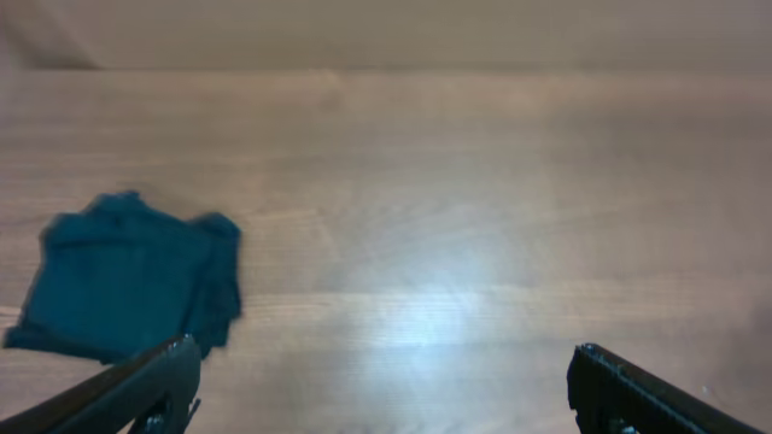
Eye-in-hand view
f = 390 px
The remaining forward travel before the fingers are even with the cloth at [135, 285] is 0.28 meters.
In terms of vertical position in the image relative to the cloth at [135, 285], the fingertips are further down.
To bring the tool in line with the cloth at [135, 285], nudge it left.
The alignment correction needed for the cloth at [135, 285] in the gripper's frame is 0.28 meters to the left and 0.19 meters down.
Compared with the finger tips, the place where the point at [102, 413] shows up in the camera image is lower.
